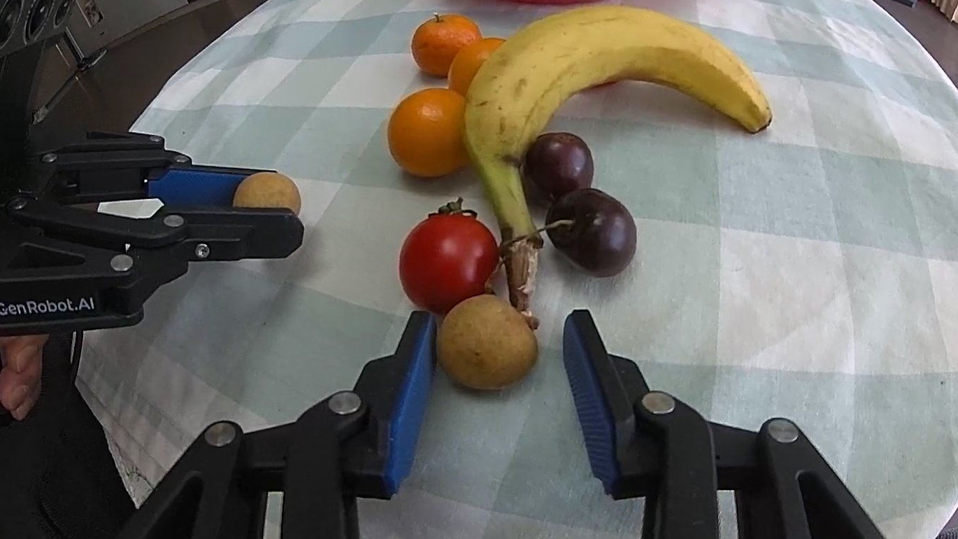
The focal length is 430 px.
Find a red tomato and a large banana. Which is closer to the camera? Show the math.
Red tomato: at (449, 262), depth ≈ 12.3 cm
Large banana: at (585, 57), depth ≈ 14.7 cm
Compare the depths: 12.3 < 14.7
Closer: red tomato
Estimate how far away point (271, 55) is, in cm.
30.0
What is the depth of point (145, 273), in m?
0.096
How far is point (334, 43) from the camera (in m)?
0.289
